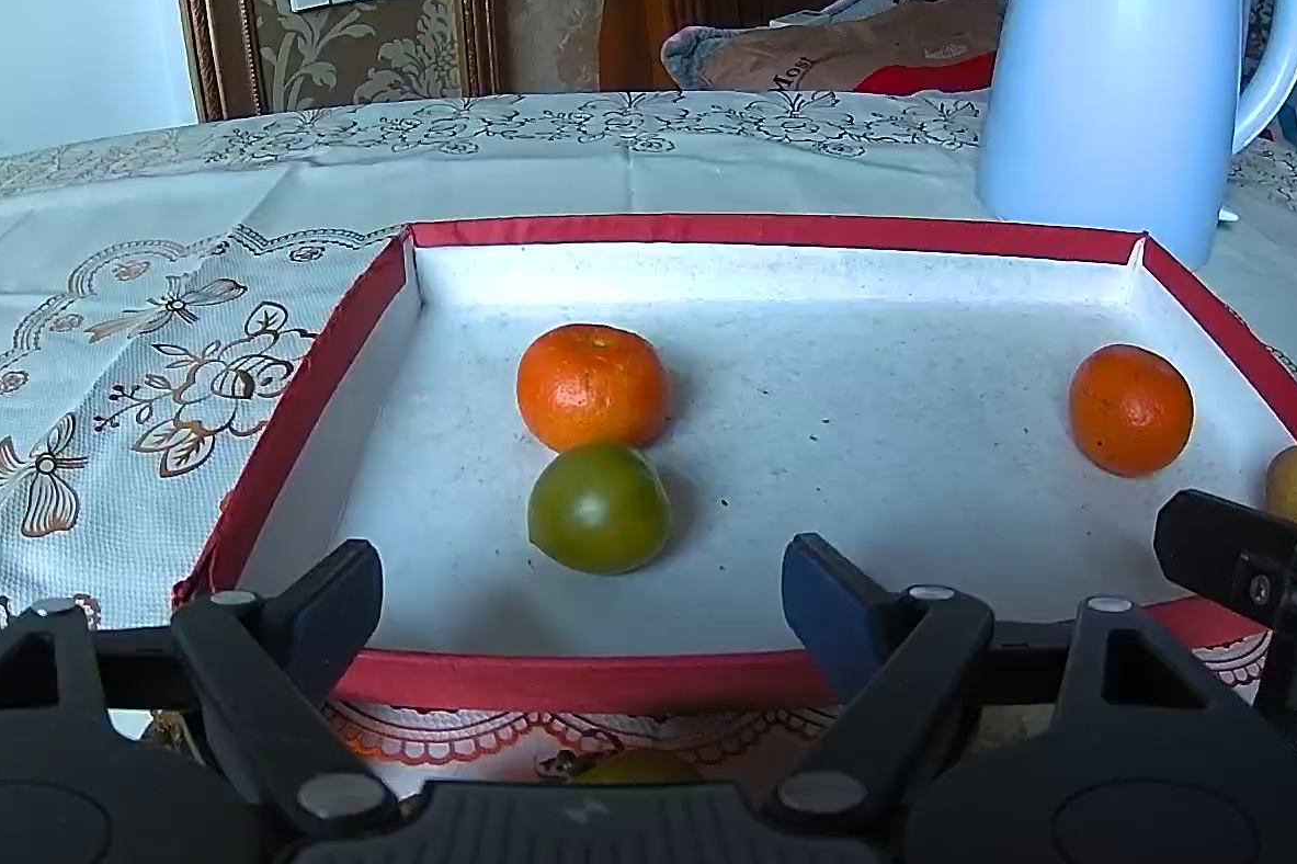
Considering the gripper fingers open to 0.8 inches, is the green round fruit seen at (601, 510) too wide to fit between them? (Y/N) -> Y
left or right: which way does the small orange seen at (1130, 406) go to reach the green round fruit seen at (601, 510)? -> left
